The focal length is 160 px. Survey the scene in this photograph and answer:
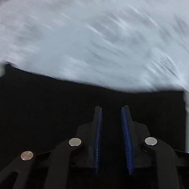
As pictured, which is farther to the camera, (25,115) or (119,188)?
(25,115)

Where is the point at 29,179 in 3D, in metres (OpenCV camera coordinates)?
(-0.030, 0.040, 0.060)

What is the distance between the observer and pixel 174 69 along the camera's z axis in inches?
8.22

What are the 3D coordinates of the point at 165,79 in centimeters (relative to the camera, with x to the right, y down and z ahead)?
(10.0, -2.0, 20.6)

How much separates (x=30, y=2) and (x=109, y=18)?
50.1 centimetres

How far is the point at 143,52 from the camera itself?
24.2 cm

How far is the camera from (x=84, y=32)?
1.047 ft

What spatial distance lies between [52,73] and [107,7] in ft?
0.749

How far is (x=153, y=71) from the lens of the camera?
21.9cm

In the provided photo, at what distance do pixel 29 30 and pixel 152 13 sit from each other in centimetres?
35.0

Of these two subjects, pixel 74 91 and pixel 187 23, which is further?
pixel 187 23

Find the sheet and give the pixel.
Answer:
(134, 29)

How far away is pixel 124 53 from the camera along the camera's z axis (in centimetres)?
25.2

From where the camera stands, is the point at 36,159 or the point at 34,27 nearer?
the point at 36,159

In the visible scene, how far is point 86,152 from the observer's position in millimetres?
79

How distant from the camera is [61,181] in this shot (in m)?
0.057

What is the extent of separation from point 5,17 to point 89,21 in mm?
516

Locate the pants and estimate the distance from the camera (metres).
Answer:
(48, 105), 0.202 metres

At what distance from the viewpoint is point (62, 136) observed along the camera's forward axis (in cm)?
17.7
